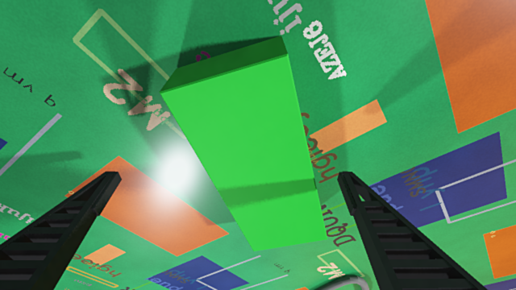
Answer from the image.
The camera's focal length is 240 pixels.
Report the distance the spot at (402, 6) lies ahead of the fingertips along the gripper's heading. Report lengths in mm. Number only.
18
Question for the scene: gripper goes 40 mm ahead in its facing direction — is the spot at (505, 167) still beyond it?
no
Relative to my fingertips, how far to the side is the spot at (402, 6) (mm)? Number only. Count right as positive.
54
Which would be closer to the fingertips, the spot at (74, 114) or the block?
block
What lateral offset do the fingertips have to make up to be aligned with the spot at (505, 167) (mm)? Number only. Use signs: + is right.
128
